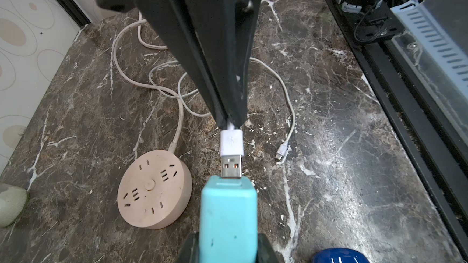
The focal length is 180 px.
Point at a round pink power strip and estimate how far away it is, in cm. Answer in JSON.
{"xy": [155, 187], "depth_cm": 24.8}
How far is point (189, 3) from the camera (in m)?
0.08
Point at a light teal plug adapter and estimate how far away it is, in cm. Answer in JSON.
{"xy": [229, 194], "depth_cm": 8.0}
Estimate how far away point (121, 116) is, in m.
0.37
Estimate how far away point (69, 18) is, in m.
0.61
